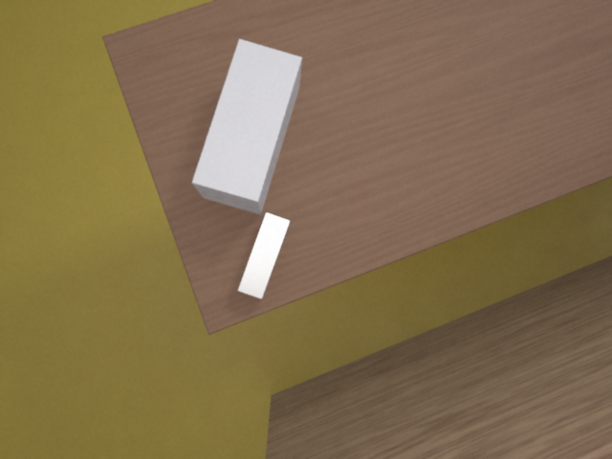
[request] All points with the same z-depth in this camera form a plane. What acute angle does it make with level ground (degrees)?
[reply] 9
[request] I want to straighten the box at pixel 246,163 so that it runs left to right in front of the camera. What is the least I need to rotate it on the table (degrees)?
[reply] 74
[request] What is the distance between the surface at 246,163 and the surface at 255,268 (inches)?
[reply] 6.1
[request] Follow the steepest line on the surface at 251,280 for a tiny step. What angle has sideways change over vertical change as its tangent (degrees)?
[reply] 90
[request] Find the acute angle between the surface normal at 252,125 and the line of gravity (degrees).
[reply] 0
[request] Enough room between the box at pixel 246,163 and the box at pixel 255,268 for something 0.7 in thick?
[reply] Nope
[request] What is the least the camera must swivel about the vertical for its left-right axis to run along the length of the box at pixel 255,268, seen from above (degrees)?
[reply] 71
